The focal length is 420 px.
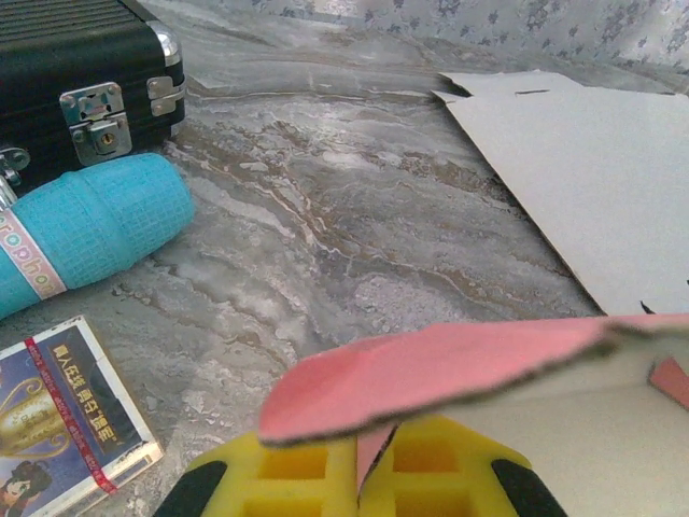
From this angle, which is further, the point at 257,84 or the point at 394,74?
the point at 394,74

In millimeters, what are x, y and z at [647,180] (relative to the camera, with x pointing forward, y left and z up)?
(331, -236, 62)

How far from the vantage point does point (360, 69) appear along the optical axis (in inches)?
14.08

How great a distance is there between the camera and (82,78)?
18.4 cm

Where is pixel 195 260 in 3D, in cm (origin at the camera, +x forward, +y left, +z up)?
(20.7, 7.6, 0.0)

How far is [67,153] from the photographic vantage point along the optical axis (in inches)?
7.82

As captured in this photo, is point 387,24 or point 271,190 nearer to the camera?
point 271,190

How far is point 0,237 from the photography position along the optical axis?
0.486ft

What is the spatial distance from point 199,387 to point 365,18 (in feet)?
1.353

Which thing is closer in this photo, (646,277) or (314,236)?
(314,236)

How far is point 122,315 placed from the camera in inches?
7.16

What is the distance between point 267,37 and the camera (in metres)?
0.355

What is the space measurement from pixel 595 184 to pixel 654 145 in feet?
0.368

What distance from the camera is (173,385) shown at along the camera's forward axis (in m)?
0.169

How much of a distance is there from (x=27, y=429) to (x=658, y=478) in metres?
0.249

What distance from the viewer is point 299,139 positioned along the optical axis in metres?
0.282

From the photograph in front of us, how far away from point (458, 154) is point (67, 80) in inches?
9.55

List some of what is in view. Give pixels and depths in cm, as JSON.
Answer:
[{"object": "teal roll", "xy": [97, 226], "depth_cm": 16.1}]
